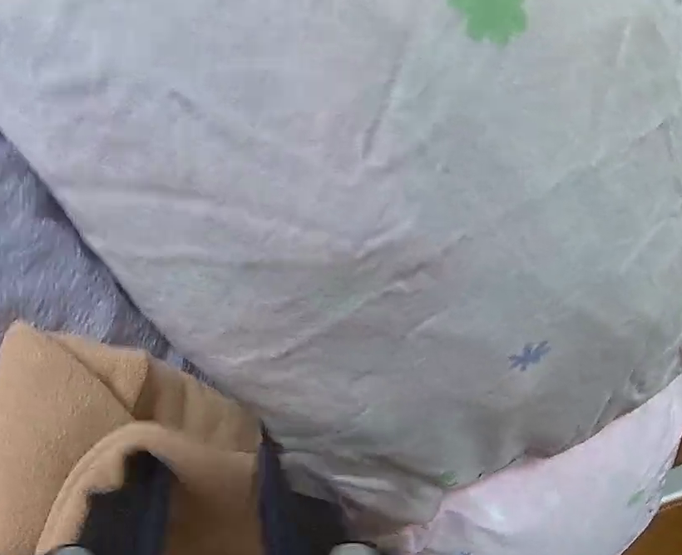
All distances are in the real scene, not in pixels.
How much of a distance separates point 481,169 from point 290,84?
0.190ft

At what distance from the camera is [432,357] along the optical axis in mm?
185

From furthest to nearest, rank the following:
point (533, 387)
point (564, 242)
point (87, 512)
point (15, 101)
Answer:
point (533, 387) → point (564, 242) → point (15, 101) → point (87, 512)

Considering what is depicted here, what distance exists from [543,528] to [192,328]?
41.9 centimetres

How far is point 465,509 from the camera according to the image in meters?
0.415

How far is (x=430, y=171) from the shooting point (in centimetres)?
13.4

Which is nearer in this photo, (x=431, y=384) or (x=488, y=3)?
(x=488, y=3)

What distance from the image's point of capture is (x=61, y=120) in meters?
0.111

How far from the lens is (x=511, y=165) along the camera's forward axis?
0.465 feet

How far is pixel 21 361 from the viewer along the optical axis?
0.101 meters

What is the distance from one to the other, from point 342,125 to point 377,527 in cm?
28.8

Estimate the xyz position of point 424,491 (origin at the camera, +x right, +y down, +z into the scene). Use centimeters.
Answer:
(5.8, 13.3, 30.6)

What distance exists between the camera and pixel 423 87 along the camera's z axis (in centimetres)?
12.0

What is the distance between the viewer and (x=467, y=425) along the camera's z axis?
239mm

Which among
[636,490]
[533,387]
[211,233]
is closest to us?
[211,233]

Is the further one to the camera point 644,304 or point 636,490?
point 636,490

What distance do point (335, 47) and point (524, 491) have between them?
0.423 meters

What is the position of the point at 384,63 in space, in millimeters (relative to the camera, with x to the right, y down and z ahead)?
(12, -50, 115)

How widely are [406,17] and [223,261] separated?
0.082 m

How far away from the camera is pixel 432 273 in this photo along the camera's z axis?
156 mm

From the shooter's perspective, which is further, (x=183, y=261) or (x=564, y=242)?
(x=564, y=242)

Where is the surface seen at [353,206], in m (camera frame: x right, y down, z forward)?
(0.004, -0.019, 0.135)

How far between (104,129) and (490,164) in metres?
0.103
